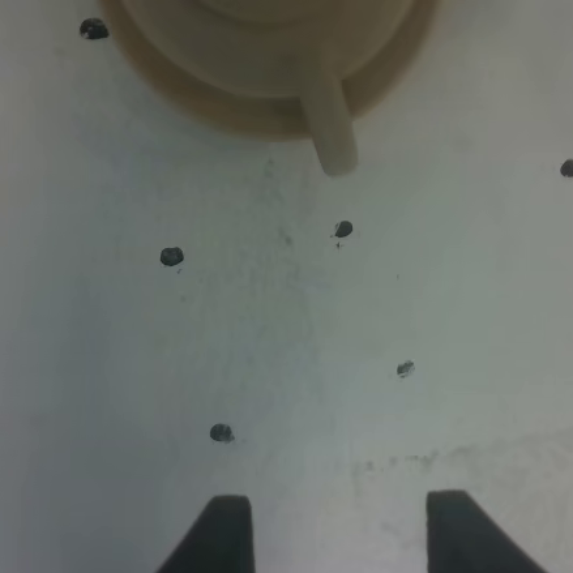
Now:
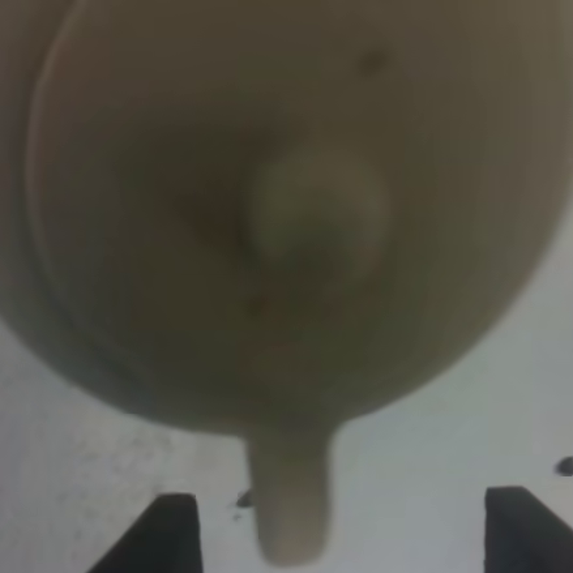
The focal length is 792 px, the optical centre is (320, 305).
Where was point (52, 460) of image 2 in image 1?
[206, 222]
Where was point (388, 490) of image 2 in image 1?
[427, 214]
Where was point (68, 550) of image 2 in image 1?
[228, 284]
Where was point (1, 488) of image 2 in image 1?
[181, 246]
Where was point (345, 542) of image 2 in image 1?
[408, 258]
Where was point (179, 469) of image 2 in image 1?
[283, 218]
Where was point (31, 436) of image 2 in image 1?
[191, 208]
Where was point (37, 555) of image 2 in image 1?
[210, 290]
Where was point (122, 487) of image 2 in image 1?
[251, 236]
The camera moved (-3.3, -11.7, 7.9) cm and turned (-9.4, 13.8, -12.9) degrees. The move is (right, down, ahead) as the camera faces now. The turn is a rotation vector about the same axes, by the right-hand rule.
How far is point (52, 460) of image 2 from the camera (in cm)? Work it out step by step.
In image 1: (206, 222)
Lens distortion: small
Corrected for the turn = (206, 222) rotated by (9.4, -13.8, 12.9) degrees = (34, 28)
Parallax in y = 28 − 460 = -432 px
Pixels from centre = 28 − 305 = -277 px
Depth = (focal length × move down − pixels from centre × move ahead) / parallax = (792 × (-11.7) − (-277) × 7.9) / (-432) = (-9266.4 − (-2188.3)) / (-432) = -7078.1 / (-432) = 16.4 cm
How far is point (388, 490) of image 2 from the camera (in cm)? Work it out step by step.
In image 1: (427, 214)
Lens distortion: small
Corrected for the turn = (427, 214) rotated by (9.4, -13.8, 12.9) degrees = (270, 86)
Parallax in y = 86 − 490 = -404 px
Pixels from centre = 86 − 305 = -219 px
Depth = (focal length × move down − pixels from centre × move ahead) / parallax = (792 × (-11.7) − (-219) × 7.9) / (-404) = (-9266.4 − (-1730.1)) / (-404) = -7536.3 / (-404) = 18.7 cm
